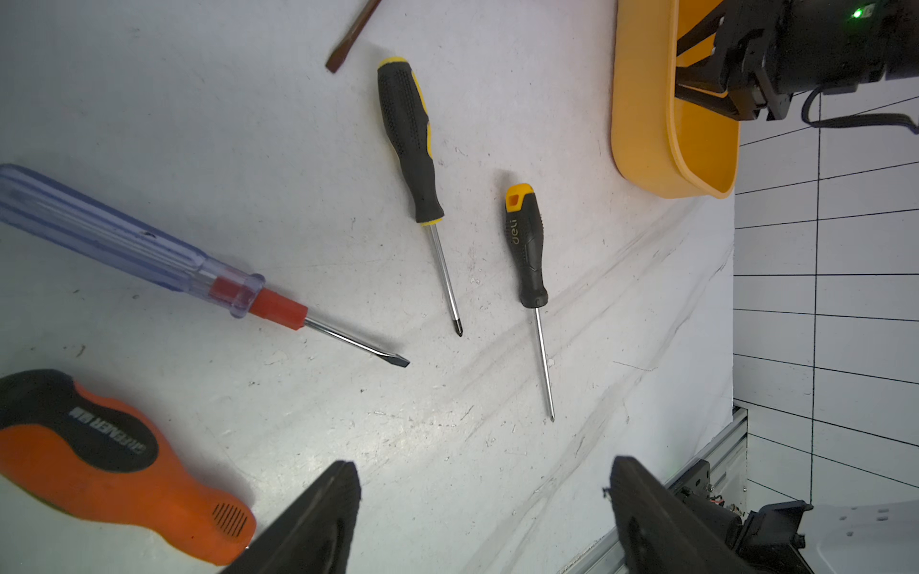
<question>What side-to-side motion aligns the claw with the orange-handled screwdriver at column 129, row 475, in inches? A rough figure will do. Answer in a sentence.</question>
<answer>The TCP must translate sideways to align with the orange-handled screwdriver at column 129, row 475, by 5 inches left.</answer>
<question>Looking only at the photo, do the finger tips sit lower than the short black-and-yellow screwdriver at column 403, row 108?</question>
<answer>Yes.</answer>
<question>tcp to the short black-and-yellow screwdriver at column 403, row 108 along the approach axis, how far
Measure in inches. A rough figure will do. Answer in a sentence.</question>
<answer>Along where the gripper points, the separation between its tips and the short black-and-yellow screwdriver at column 403, row 108 is 5 inches.</answer>
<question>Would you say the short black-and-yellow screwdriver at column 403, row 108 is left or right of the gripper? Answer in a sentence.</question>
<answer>To center on the short black-and-yellow screwdriver at column 403, row 108, the arm must translate left.</answer>
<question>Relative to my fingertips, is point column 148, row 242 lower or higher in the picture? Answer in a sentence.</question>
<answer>Point column 148, row 242 is higher in the picture.</answer>
